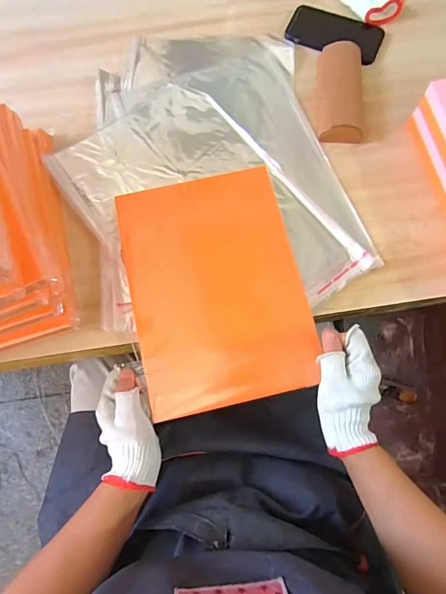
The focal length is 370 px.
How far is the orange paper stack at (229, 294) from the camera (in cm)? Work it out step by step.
Edge pixels: (195, 179), (242, 403)
Physical size ≈ 29.1 cm
Size in the image = √((242 - 195)² + (403 - 179)²) = 229 px
Distance = focal length · physical size / size in the image = 370 · 29.1 / 229 = 47.0 cm
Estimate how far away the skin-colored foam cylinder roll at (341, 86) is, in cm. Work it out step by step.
Edge pixels: (339, 41), (338, 143)
Physical size ≈ 15.3 cm
Size in the image = √((339 - 338)² + (143 - 41)²) = 102 px
Distance = focal length · physical size / size in the image = 370 · 15.3 / 102 = 55.5 cm
